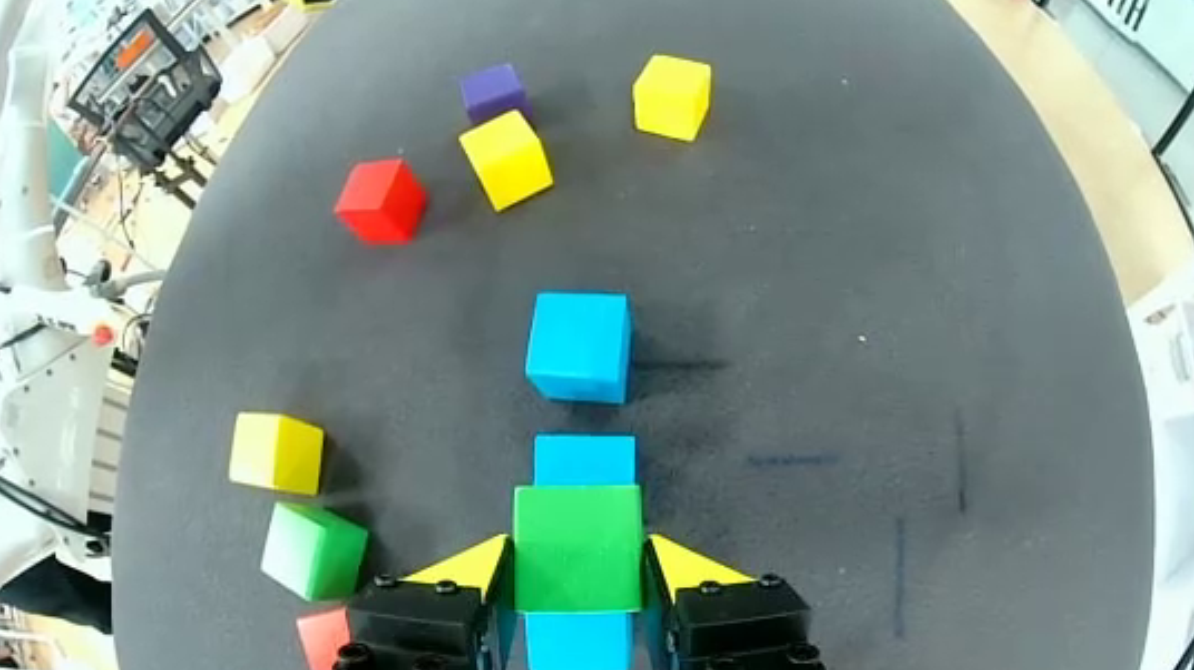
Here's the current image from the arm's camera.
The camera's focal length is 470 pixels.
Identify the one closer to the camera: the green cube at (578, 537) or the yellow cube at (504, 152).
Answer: The green cube
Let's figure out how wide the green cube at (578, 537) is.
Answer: Approx. 1.1 inches
